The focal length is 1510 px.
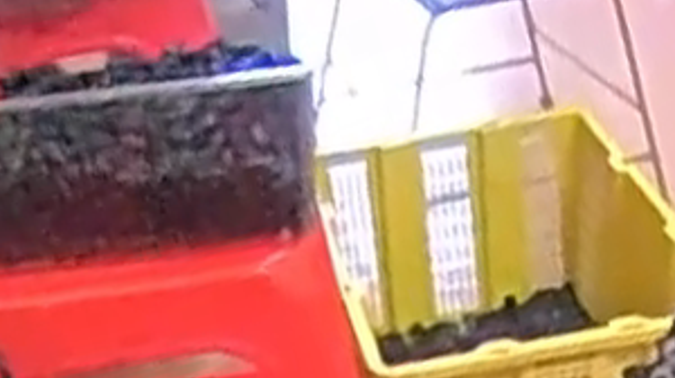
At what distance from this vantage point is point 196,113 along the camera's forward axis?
3.714 ft

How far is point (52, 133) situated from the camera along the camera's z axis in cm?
115.8

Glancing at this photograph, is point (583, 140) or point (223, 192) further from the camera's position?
point (583, 140)

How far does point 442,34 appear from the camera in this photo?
2.349 metres

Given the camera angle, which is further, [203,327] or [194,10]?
[194,10]

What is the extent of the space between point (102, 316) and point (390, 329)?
0.738 metres

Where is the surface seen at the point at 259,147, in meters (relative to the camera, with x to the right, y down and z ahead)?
(-0.056, -0.030, 1.085)

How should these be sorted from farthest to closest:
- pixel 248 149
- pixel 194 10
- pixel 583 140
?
pixel 194 10
pixel 583 140
pixel 248 149

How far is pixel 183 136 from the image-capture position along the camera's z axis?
114.3 cm

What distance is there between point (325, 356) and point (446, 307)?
62.1cm

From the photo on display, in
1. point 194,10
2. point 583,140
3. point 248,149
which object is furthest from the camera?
point 194,10

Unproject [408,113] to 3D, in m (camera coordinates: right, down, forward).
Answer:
(0.117, -0.124, 2.488)

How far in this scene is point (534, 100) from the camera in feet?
8.400

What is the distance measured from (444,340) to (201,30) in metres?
0.502

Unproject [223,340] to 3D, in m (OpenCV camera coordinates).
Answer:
(-0.085, 0.114, 1.135)

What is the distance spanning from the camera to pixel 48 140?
1160 mm

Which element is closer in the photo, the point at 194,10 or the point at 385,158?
the point at 385,158

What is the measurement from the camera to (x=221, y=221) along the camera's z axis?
110.9cm

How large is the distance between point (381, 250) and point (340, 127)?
658mm

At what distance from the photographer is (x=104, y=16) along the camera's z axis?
171.5cm

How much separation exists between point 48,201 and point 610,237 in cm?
80.1

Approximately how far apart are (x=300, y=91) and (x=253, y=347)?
0.203 m

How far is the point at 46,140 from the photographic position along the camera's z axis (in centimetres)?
115.8
